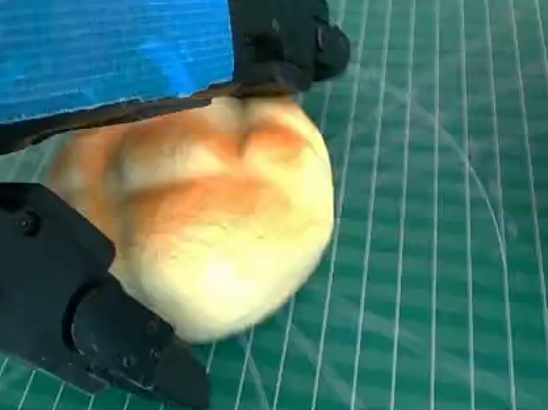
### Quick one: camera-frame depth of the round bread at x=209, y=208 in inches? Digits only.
4.6

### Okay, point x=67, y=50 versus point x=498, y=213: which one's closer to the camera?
point x=67, y=50

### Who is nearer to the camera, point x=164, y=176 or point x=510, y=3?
point x=164, y=176

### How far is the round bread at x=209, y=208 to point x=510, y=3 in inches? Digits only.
6.4

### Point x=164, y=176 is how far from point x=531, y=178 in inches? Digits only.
4.5

